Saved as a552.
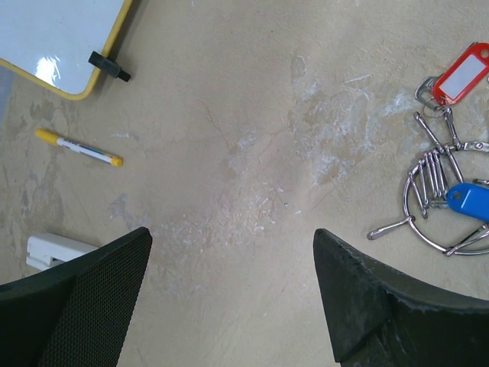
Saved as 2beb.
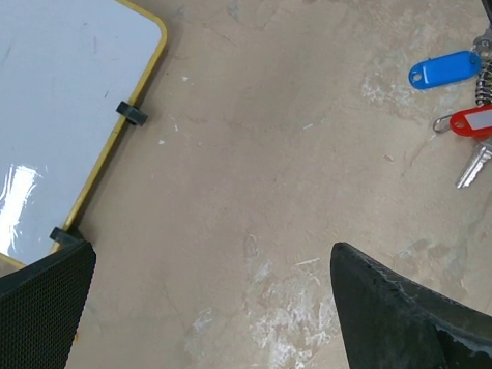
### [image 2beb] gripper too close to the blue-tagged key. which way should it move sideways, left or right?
left

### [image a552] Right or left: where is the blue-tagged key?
right

